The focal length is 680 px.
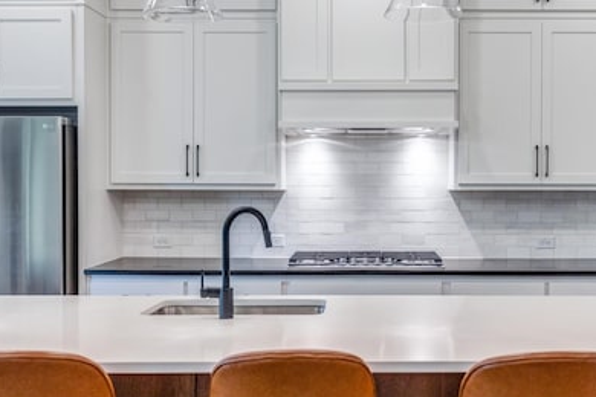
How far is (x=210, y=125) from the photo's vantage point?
4.07 metres

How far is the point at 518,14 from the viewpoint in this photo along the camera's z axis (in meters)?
3.88

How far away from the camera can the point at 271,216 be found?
4357 mm

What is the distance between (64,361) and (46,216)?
2234 mm

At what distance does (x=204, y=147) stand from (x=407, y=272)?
4.62 feet

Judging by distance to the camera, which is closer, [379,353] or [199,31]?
[379,353]

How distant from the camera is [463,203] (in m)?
4.25

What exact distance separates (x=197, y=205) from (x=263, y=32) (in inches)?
45.7

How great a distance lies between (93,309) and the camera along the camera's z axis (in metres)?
2.49

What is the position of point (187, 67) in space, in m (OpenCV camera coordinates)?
(-0.64, -0.77, 4.08)

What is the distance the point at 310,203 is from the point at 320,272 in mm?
768

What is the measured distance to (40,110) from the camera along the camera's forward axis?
401 cm

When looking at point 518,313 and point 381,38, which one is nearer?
point 518,313

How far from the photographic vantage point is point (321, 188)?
4321 millimetres

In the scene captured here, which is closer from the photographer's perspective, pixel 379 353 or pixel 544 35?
pixel 379 353

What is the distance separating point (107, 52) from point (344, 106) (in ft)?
4.69

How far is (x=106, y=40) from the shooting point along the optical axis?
411 cm

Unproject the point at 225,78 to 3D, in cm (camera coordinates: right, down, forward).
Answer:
(-42, -70, 406)

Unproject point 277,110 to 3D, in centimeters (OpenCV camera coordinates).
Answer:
(-12, -51, 401)

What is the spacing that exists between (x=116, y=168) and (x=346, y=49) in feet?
4.95

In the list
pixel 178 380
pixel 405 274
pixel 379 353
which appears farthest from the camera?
pixel 405 274

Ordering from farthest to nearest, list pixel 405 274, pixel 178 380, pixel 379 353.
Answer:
pixel 405 274, pixel 178 380, pixel 379 353

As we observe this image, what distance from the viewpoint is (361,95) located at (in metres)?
3.86
